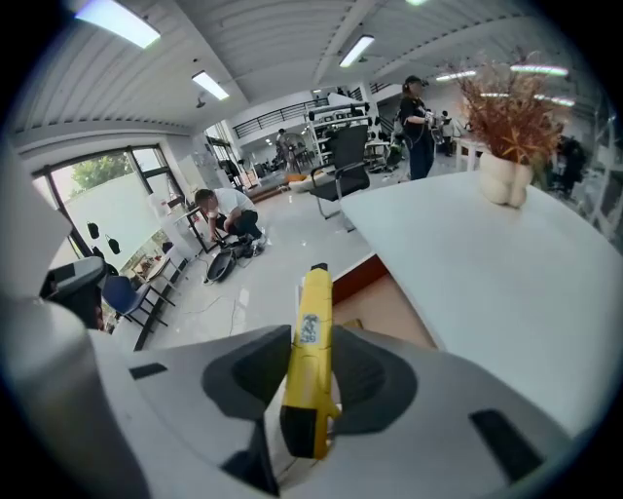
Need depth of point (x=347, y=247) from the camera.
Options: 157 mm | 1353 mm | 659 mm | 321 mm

1353 mm

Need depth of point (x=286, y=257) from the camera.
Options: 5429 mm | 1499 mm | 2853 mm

1499 mm

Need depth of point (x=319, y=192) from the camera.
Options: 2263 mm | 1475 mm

1475 mm

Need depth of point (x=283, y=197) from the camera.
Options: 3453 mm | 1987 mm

3453 mm

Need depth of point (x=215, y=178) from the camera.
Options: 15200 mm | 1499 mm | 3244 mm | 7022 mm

3244 mm

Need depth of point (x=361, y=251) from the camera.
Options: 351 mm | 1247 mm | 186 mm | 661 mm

1247 mm

